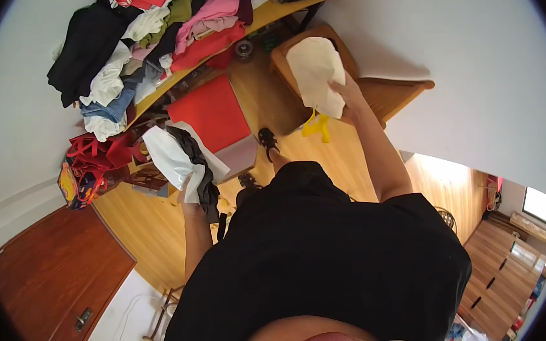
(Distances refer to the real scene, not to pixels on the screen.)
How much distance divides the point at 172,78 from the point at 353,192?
1545 millimetres

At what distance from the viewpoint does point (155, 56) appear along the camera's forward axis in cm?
54.4

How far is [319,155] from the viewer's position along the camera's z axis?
1.518 metres

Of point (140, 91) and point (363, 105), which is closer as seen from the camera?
point (363, 105)

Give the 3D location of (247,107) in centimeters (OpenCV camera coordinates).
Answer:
(-19.5, -47.6, 143.5)

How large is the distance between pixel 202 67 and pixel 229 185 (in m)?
0.927

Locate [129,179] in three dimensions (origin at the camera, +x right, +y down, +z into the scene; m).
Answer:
(-0.994, 0.072, 1.120)

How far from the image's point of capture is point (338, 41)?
2.997 ft

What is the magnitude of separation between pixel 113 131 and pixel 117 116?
11.6 centimetres

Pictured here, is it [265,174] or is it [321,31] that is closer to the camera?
[321,31]

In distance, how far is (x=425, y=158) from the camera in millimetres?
1614

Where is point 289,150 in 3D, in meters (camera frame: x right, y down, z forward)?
(0.122, -0.144, 1.463)

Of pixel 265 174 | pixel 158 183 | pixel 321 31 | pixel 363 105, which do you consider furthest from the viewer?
pixel 265 174

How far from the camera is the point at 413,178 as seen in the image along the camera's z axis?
5.527 ft

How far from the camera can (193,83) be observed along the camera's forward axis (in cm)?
125.1

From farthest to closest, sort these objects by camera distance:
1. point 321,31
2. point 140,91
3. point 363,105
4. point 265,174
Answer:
point 265,174, point 321,31, point 140,91, point 363,105

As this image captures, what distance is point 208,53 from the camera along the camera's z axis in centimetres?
60.0

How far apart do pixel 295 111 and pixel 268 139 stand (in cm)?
28.9

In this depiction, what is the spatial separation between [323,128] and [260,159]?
2.910 ft

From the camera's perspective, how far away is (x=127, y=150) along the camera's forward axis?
0.995 m

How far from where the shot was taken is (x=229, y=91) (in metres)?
0.983

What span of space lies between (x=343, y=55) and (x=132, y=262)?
100.10 inches

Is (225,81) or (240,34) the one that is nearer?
(240,34)
